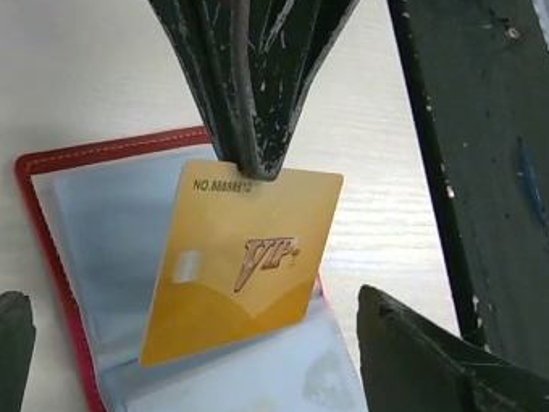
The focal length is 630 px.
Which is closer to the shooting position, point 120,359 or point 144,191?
point 120,359

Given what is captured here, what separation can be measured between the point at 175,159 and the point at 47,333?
79 millimetres

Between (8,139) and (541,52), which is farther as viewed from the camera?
(541,52)

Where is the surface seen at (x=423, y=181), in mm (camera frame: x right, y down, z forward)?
(71, -11, 318)

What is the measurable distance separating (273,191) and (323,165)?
109 mm

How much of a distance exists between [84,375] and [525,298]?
0.226m

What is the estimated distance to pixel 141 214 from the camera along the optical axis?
0.692ft

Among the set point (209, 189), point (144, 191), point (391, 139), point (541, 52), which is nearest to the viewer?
point (209, 189)

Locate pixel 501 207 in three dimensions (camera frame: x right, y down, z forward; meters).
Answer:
(0.114, 0.001, 0.340)

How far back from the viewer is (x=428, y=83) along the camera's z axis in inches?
13.50

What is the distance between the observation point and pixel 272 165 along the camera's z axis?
166 mm

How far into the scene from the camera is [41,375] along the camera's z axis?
186mm

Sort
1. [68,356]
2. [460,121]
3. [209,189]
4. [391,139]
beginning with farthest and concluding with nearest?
1. [460,121]
2. [391,139]
3. [68,356]
4. [209,189]

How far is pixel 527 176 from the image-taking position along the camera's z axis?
1.177ft

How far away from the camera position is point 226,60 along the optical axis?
141mm

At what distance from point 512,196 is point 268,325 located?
0.655 ft

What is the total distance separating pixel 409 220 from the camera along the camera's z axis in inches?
11.94

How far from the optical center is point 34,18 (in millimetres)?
226

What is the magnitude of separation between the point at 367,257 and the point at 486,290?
72 mm

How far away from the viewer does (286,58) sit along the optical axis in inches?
6.18

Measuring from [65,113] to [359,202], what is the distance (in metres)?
0.135

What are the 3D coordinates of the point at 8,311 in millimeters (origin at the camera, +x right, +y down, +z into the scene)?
(-55, 22, 123)
